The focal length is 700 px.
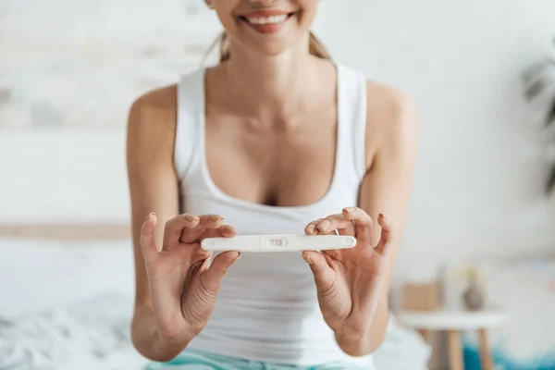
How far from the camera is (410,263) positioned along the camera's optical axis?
2867 millimetres

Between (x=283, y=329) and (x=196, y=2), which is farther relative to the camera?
(x=196, y=2)

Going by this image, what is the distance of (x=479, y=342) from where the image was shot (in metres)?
2.68

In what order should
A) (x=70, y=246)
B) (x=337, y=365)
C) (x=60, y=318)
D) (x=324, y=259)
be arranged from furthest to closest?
(x=70, y=246) > (x=60, y=318) > (x=337, y=365) > (x=324, y=259)

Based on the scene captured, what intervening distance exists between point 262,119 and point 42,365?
870 mm

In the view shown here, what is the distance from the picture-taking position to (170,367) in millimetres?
1021

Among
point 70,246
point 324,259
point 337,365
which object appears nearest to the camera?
point 324,259

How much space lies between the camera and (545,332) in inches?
103

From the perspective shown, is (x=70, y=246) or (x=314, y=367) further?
(x=70, y=246)

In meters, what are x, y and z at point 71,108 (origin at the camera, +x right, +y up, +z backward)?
(-0.80, 0.30, -2.75)

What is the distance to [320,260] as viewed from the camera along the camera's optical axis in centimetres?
85

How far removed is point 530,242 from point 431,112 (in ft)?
2.18

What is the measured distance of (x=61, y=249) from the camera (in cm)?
243

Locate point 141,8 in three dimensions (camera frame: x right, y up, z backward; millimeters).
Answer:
(-532, 692, -2766)

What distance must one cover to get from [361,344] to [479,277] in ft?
5.60

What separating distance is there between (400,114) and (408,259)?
1.80 metres

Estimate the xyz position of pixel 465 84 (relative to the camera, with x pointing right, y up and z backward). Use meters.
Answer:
(0.76, 0.40, -2.83)

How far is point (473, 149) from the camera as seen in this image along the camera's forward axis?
2838mm

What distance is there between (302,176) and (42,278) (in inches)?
57.1

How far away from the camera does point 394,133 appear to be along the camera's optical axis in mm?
1140

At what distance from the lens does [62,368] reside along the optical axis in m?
1.64

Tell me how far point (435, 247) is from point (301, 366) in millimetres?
1914

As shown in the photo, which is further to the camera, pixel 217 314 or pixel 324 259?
pixel 217 314
